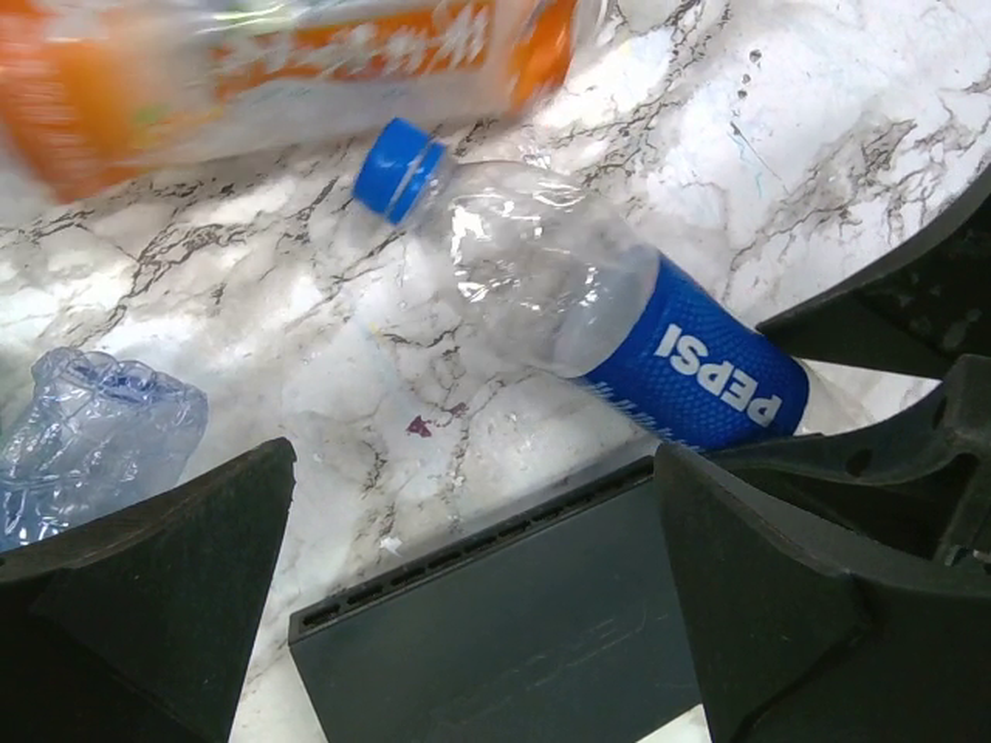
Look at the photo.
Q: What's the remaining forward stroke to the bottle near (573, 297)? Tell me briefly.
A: The gripper's remaining advance to be level with the bottle near (573, 297) is 5.8 cm.
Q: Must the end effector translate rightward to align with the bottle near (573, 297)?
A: yes
